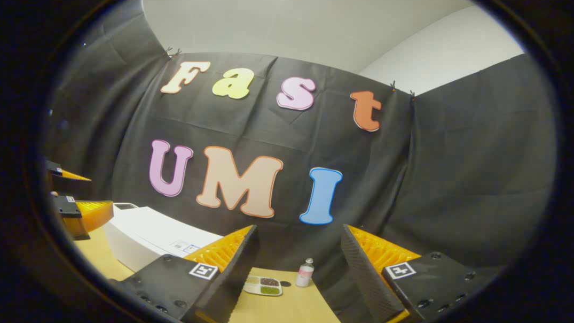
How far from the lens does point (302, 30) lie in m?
1.366

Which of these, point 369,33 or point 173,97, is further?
point 369,33

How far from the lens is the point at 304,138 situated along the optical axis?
831mm

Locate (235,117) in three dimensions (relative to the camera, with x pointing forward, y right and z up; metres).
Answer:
(0.811, -0.265, 0.248)

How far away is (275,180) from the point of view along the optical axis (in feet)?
2.614

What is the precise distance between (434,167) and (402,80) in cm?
94.9

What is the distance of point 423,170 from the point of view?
0.666 meters

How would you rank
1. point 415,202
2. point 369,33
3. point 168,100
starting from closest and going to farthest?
point 415,202
point 168,100
point 369,33

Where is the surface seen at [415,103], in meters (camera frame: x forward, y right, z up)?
(0.785, 0.794, 0.405)

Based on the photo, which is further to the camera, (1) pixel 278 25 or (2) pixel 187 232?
(1) pixel 278 25

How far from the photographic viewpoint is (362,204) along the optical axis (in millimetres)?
793

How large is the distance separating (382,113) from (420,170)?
0.435 meters

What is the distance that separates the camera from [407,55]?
97.6 centimetres

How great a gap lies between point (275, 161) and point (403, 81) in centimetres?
127.3

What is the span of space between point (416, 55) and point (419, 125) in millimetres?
868

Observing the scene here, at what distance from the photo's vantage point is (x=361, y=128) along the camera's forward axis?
0.831 m

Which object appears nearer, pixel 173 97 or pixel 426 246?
pixel 426 246

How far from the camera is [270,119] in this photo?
0.826 m

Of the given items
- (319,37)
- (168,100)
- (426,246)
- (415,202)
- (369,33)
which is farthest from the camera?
(319,37)

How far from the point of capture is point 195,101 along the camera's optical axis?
807 millimetres

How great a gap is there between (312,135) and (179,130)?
0.716m

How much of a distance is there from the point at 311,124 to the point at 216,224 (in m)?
0.746

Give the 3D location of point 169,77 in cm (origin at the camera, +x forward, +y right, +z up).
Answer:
(80.8, -80.7, 61.4)
